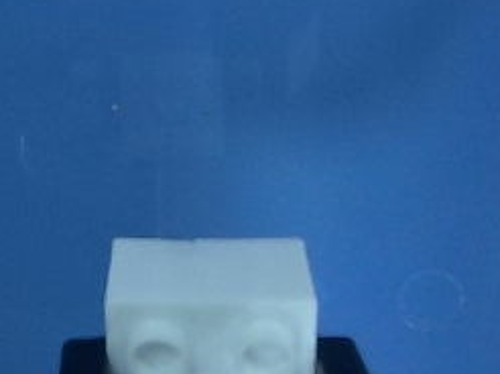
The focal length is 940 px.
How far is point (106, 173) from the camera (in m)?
0.23
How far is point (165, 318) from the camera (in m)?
0.14
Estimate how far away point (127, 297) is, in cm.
14.5
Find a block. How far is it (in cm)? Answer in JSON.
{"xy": [212, 318], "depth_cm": 14.3}
